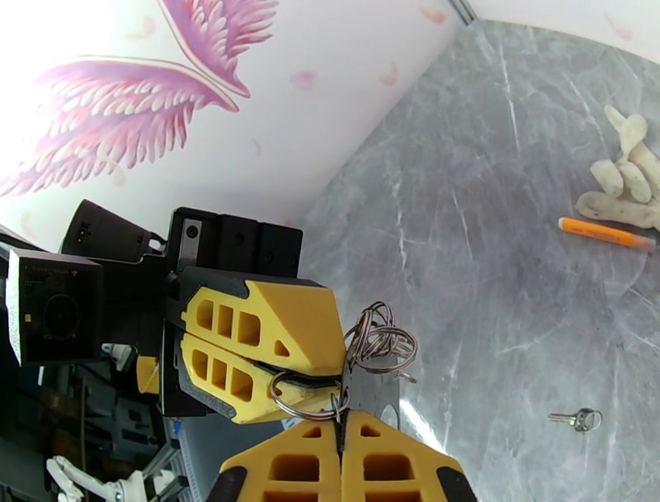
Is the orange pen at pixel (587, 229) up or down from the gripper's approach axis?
down

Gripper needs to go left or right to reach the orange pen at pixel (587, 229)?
right

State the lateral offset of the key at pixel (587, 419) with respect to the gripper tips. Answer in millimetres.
247 to the right

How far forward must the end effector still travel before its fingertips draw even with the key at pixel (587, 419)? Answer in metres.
0.082

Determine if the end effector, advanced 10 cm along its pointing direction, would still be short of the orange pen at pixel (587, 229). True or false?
True

